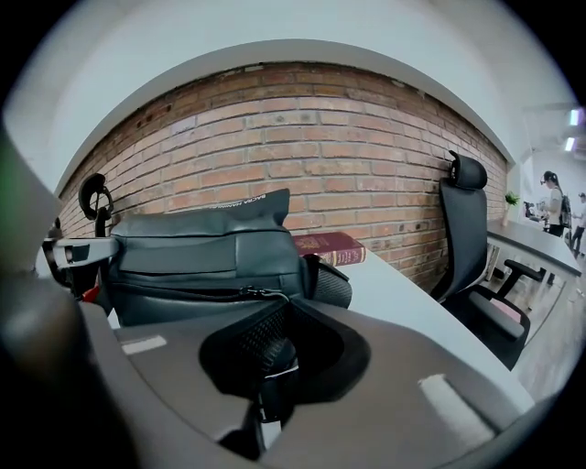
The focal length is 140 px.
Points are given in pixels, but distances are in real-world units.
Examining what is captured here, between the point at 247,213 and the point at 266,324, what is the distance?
105mm

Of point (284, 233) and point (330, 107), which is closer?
point (284, 233)

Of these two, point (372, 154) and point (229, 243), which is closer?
point (229, 243)

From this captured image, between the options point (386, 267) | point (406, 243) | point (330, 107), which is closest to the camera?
point (386, 267)

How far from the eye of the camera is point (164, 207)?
1.432 ft

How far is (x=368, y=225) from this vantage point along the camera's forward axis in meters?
0.489

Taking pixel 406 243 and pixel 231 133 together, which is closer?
pixel 231 133

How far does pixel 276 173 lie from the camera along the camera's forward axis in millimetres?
431

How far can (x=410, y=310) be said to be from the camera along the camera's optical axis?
179 millimetres

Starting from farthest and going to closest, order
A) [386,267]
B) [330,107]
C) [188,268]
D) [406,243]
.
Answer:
1. [406,243]
2. [330,107]
3. [386,267]
4. [188,268]

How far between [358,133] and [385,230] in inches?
15.07

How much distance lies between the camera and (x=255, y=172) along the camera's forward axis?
1.400 feet

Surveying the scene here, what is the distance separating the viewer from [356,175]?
0.441 meters

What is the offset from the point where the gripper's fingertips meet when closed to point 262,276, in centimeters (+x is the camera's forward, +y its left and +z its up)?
(1.4, 1.9, 1.3)

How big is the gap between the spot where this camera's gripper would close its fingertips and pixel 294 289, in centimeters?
1.8

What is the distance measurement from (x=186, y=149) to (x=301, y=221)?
0.500 metres

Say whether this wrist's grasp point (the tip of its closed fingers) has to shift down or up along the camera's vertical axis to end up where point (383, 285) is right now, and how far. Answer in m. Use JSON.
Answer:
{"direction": "down", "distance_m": 0.062}

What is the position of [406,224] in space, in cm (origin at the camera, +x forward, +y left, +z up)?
(49.5, -49.4, 3.0)

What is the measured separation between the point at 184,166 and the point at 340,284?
23.32 inches

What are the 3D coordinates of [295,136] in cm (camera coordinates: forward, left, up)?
(40.1, -1.4, 31.4)

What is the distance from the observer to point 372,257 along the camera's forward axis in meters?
0.363

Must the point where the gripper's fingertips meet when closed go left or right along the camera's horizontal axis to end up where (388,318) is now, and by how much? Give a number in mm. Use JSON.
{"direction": "right", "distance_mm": 169}

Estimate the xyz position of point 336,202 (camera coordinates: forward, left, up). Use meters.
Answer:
(0.464, -0.158, 0.101)

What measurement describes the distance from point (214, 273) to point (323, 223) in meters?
0.416

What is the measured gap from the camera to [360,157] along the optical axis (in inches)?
16.69

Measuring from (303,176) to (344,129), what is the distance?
0.227m

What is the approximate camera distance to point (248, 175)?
0.428 m
